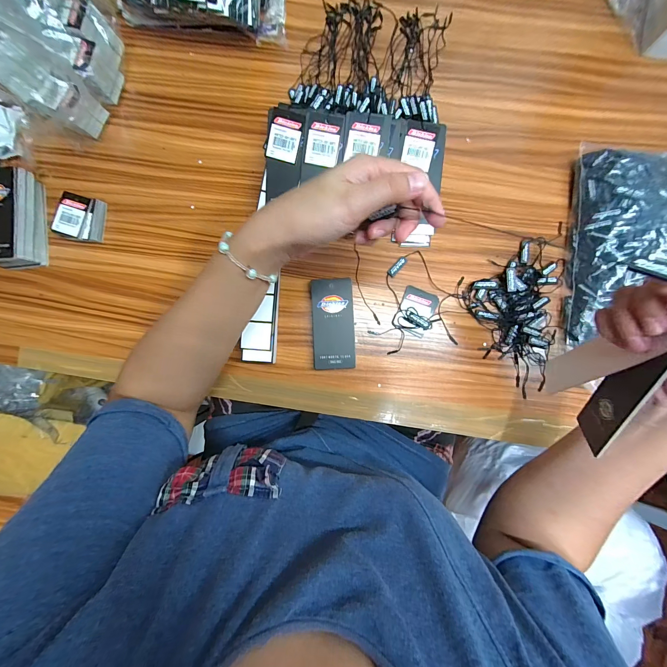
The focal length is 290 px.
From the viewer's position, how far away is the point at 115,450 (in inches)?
8.22

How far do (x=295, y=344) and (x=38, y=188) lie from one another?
0.385 meters

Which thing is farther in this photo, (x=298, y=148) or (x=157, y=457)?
(x=298, y=148)

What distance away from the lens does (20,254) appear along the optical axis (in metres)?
0.339

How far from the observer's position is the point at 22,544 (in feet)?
0.496

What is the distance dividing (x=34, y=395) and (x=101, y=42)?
45.5cm

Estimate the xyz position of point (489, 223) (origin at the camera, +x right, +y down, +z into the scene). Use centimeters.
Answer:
(19.6, -13.9, 36.4)

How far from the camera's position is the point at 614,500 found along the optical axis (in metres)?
0.245

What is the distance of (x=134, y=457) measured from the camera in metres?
0.207

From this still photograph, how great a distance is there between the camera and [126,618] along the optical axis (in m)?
0.132

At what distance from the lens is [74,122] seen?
0.357 meters

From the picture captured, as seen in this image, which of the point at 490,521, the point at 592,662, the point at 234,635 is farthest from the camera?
the point at 490,521

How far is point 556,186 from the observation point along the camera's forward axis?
0.359m

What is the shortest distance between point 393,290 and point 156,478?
0.297m

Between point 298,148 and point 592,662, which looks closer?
point 592,662

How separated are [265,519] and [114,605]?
0.276ft

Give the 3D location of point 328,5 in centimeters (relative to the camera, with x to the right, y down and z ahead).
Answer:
(-0.6, -42.6, 37.5)

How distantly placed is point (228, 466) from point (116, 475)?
0.237ft

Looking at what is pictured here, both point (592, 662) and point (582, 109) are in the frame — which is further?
point (582, 109)

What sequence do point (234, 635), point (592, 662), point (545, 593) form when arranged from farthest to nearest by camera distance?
point (545, 593), point (592, 662), point (234, 635)

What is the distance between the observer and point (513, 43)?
0.366 meters

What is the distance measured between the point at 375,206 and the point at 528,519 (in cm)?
32.8

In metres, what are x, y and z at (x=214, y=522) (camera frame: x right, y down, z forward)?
(-0.076, 0.121, 0.185)
